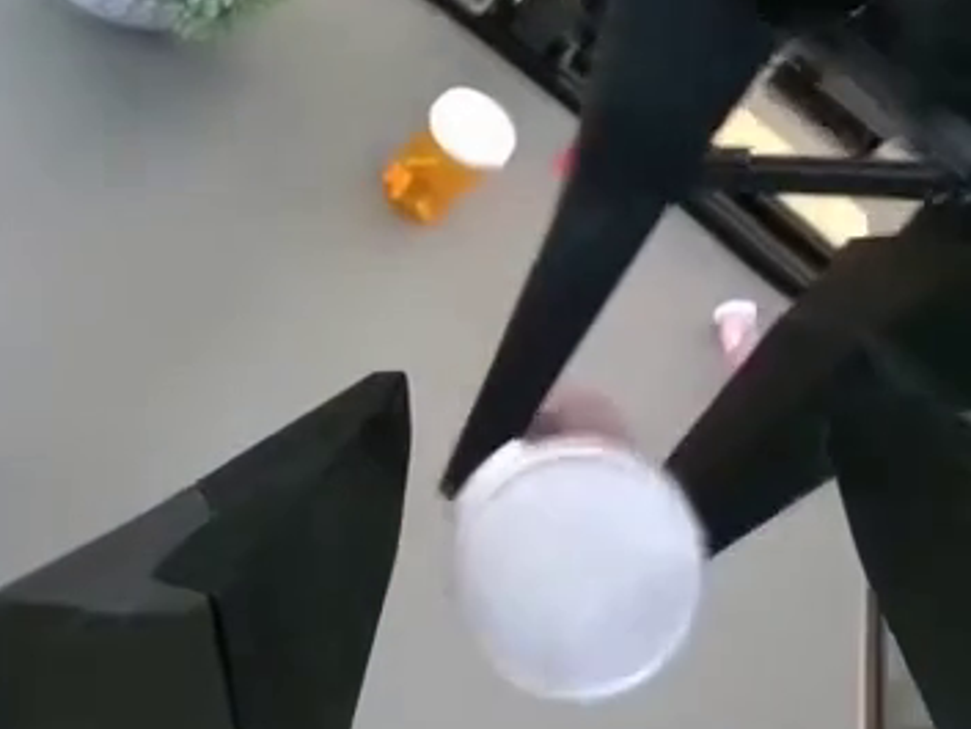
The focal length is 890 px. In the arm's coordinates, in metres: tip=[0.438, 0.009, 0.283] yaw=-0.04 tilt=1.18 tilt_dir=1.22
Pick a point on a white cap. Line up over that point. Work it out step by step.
White cap: at (581, 551)
Going straight down, the gripper lands: below the image
Error right in the image ≈ -0.009 m
Error up in the image ≈ -0.020 m, after correcting for the viewing angle (in raw pixels, the point is above the landing spot)
Image right, in the arm's axes = (cos(yaw), sin(yaw)) = (cos(-0.04), sin(-0.04)) = (0.999, -0.040)
Image up, in the arm's axes = (-sin(yaw), cos(yaw)) = (0.040, 0.999)
Move = error right * image right + error up * image up = -0.009 * (0.999, -0.040) + (-0.020) * (0.040, 0.999) = (-0.010, -0.020) m
Goal = tip + move = (0.438, 0.009) + (-0.010, -0.020) = (0.428, -0.011) m
Length of the move = sqrt((-0.010)^2 + (-0.020)^2) = 0.022 m
Lined up to begin with (within 0.02 m)? 0.022 >= 0.02, so no
